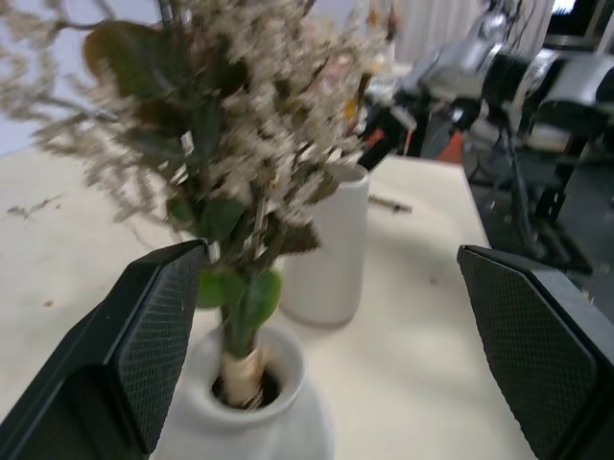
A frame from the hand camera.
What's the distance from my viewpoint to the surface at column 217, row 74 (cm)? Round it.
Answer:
10
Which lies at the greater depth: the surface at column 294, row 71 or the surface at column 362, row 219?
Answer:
surface at column 362, row 219
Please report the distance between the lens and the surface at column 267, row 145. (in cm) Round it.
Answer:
11
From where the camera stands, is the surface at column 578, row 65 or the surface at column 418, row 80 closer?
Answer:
surface at column 578, row 65
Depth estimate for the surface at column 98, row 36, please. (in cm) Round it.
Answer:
9
